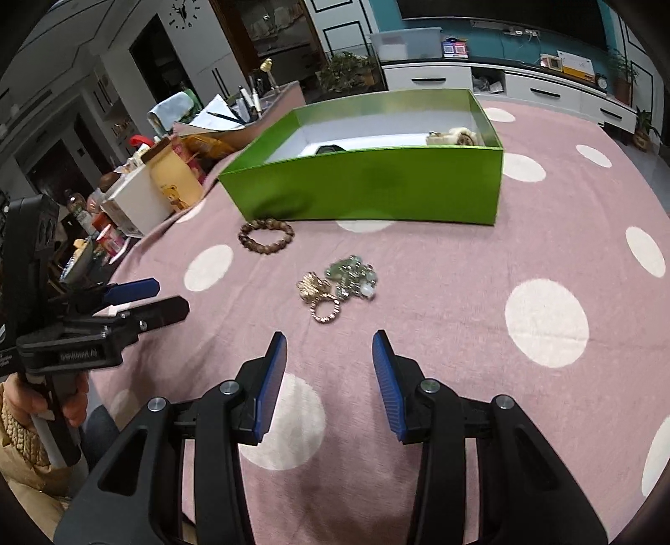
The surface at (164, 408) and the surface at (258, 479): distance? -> ~108 mm
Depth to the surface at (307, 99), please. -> ~2630 mm
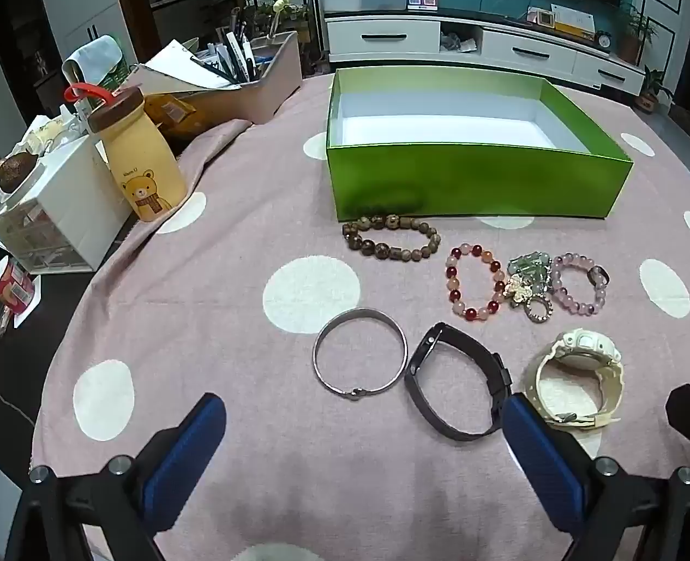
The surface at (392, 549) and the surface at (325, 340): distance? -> ~138 mm
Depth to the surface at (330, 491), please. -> ~160 mm
